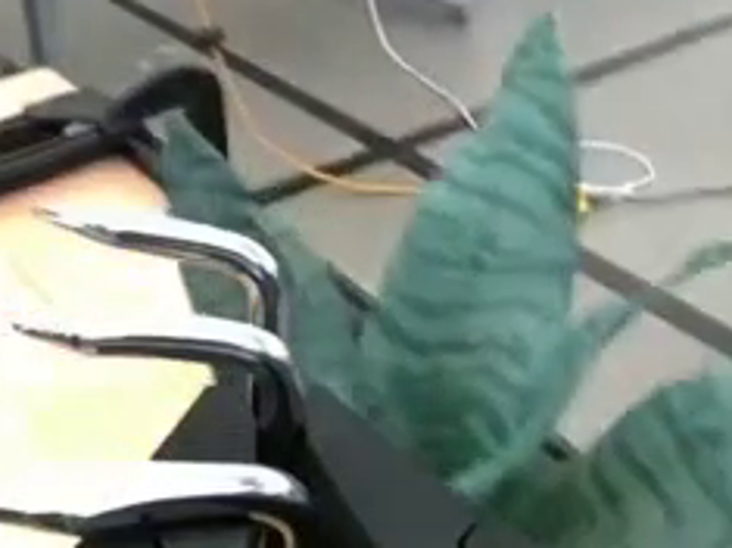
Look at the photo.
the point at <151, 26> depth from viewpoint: 3.10 metres
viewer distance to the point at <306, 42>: 3.00 metres
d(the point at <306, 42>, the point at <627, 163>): 1.04 metres
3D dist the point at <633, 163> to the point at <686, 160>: 0.12 metres
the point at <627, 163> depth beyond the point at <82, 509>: 2.35 metres
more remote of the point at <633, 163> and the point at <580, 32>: the point at <580, 32>
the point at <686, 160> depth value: 2.44 metres
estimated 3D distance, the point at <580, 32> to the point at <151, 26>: 1.28 metres
